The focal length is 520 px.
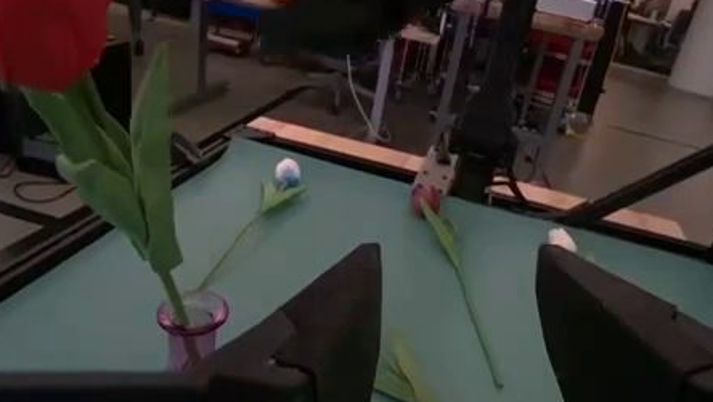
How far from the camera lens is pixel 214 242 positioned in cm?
59.4

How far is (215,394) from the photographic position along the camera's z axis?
37 mm

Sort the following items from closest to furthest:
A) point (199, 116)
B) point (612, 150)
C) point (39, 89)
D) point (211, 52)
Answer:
point (39, 89), point (199, 116), point (612, 150), point (211, 52)

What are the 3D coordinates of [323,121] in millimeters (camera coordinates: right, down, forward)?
(-207, -527, 3466)

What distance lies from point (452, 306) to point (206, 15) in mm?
3326

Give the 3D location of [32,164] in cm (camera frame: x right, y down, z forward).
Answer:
(-139.6, -16.1, 242.1)

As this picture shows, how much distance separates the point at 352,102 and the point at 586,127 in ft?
6.343

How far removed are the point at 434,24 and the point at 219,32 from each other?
8.073ft

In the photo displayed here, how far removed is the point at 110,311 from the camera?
1.589ft

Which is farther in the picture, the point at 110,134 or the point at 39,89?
the point at 110,134

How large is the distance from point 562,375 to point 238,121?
3327 millimetres

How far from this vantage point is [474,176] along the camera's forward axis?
0.733 meters

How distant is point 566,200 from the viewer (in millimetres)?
789

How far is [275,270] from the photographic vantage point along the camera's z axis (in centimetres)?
56.3

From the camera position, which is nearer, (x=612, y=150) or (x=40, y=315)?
(x=40, y=315)

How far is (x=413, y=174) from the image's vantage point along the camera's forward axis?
0.804m

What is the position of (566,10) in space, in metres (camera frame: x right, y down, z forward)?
(1.016, -0.925, 2.386)

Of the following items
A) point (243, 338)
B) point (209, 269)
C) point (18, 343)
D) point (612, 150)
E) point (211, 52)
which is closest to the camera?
point (243, 338)

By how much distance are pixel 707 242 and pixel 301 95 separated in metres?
3.331

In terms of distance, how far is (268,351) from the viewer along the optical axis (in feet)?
0.211

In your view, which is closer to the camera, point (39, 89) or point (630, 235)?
point (39, 89)

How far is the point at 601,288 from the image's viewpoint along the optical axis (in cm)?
8.0

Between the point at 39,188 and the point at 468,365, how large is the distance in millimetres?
2349
